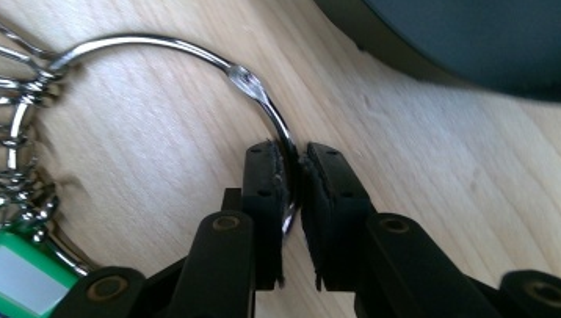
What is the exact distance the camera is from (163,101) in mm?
102

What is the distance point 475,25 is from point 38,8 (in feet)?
0.416

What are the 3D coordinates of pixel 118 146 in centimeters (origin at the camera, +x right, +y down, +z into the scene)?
(-5.1, -0.4, 10.5)

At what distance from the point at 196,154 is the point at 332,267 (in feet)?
0.183

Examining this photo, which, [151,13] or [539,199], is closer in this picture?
[151,13]

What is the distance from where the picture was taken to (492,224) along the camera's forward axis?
0.124m

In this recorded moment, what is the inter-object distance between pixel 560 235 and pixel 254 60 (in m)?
0.125

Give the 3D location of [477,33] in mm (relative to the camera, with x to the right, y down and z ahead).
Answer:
(59, -37, 104)

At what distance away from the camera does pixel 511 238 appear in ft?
0.415

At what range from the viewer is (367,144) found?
0.112 m

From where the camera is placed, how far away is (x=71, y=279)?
105mm

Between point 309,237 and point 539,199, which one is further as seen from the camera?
point 539,199

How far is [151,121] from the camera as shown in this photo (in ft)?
0.341

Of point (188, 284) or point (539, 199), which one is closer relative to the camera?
point (188, 284)

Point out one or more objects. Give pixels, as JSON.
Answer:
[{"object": "ring", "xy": [166, 49]}]

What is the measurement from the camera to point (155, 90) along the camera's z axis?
0.332 feet

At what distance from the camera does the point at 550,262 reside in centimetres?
13.1

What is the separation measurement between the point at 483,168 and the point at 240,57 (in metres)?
0.088
